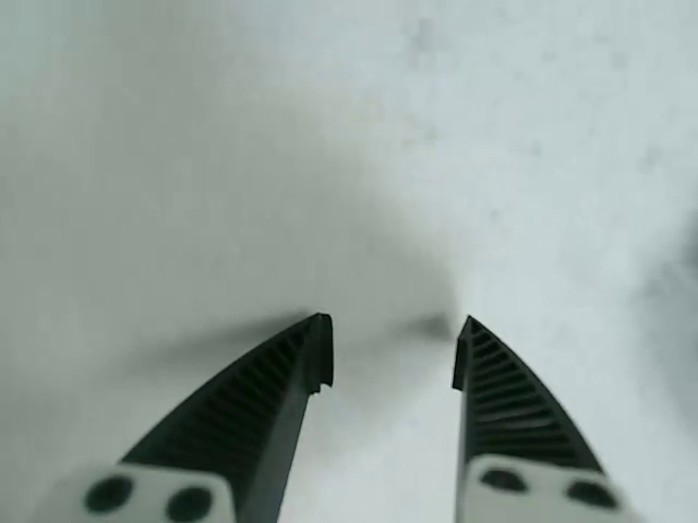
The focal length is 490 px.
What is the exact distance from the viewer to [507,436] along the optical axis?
88 millimetres

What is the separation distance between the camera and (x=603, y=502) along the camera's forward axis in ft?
0.233

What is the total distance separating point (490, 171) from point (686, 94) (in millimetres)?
55

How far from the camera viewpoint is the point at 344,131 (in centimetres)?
12.1

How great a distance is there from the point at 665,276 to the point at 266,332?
0.348ft

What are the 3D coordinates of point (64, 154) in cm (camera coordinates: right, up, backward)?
(-6.5, 2.4, -11.6)

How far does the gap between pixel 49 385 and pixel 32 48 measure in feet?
0.260

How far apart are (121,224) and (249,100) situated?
1.68 inches

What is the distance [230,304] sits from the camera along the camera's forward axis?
12.3 centimetres

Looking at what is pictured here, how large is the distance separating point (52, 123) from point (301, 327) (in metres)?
0.075

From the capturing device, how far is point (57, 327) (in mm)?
120

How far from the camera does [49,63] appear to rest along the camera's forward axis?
0.114 meters

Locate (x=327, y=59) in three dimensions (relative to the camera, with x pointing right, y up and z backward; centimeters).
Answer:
(-0.4, 4.7, -11.8)

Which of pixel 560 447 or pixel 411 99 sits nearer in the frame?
pixel 560 447

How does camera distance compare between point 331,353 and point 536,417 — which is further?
point 331,353

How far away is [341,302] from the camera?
12.5 cm

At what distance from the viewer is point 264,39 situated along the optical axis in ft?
0.383

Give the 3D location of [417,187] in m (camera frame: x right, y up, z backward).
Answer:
(0.018, 0.017, -0.124)

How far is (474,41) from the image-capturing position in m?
0.121

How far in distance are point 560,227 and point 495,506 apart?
0.261 feet

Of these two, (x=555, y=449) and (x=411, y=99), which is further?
(x=411, y=99)
